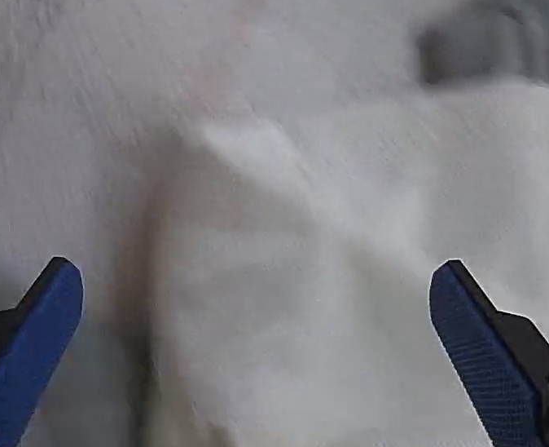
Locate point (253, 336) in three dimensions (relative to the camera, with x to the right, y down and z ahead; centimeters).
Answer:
(-0.6, 3.7, 16.0)

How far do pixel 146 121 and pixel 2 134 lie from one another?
0.177ft

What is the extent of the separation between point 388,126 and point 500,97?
5.7 cm

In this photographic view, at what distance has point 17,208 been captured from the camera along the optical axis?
159 millimetres

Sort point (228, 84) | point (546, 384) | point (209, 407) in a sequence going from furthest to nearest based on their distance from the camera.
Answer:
point (228, 84) > point (209, 407) > point (546, 384)

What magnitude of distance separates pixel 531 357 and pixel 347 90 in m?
0.146

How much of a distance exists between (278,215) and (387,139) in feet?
0.212

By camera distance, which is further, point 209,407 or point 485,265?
point 485,265

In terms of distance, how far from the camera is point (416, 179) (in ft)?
0.644

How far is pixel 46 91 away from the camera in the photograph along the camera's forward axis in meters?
0.164

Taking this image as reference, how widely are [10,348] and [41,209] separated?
94 mm

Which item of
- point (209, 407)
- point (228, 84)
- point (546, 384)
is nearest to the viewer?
point (546, 384)

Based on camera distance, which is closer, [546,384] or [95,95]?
[546,384]

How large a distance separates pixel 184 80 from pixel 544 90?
0.167m

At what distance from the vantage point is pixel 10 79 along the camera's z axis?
0.159m

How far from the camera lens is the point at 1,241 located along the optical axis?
156 millimetres

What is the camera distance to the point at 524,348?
83mm

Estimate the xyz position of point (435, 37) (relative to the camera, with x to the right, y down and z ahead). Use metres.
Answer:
(0.077, -0.085, 0.218)

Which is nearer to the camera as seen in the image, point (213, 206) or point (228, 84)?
point (213, 206)

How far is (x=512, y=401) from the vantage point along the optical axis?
7.8 centimetres

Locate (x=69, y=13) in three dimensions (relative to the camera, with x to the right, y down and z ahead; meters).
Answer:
(-0.078, -0.077, 0.166)

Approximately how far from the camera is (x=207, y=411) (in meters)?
0.157

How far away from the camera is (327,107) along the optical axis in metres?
0.198
